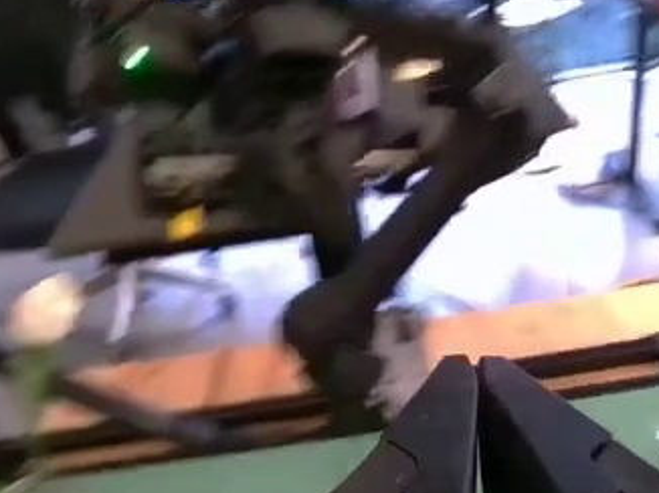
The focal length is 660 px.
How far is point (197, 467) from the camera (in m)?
0.642
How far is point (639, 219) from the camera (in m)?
2.475
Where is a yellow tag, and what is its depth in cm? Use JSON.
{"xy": [184, 223], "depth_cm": 39.1}
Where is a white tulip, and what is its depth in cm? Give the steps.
Pixel: (45, 310)
Endpoints: (17, 342), (75, 283)
Apparent span = sqrt((75 - 17)^2 + (342 - 283)^2) = 83 px
Physical span ≈ 5.1 cm
Distance from the camera = focal length * physical span / apparent span = 660 * 5.1 / 83 = 40.6 cm
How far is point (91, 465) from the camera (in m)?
0.657
